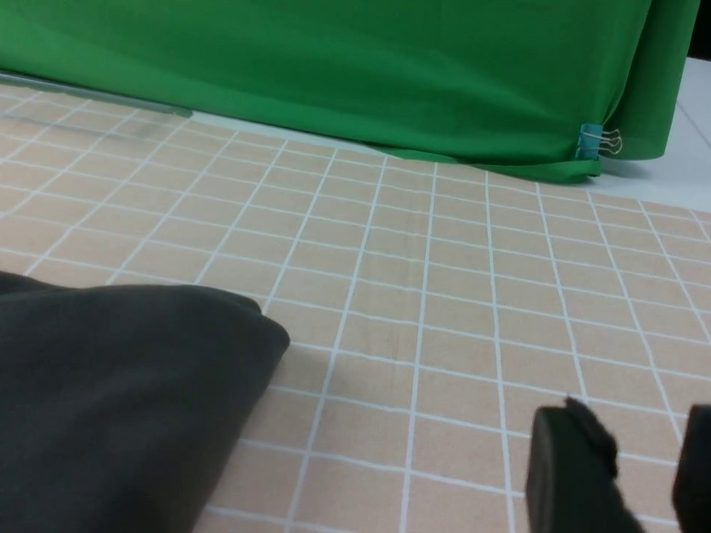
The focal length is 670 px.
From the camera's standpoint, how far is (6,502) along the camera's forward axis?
227 millimetres

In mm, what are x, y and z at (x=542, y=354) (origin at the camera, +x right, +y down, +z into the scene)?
(111, 52, 392)

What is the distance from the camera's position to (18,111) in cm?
58.9

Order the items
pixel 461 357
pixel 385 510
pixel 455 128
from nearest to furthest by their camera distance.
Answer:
pixel 385 510
pixel 461 357
pixel 455 128

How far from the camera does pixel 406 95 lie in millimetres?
598

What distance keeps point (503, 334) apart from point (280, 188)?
0.219m

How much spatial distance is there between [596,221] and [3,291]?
41.7 cm

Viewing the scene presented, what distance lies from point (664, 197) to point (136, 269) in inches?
17.46

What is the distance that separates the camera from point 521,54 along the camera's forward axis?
546 mm

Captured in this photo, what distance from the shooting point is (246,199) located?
1.669 feet

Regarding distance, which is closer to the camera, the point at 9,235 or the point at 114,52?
the point at 9,235

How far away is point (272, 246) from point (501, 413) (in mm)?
197

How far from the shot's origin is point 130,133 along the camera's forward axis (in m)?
0.580

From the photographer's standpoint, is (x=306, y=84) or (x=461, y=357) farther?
(x=306, y=84)

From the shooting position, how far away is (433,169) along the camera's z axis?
1.916 feet

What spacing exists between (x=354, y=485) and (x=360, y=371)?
0.077m

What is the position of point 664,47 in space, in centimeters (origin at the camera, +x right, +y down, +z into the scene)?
(24.1, -17.1, 52.0)

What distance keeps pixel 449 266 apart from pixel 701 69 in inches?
29.11

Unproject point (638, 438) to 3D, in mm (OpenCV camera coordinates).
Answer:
(144, 88, 338)

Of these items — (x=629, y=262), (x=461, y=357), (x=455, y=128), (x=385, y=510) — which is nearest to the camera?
(x=385, y=510)

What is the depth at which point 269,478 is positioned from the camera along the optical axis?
300 mm

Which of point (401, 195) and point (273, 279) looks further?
point (401, 195)

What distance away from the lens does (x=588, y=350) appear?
15.67 inches
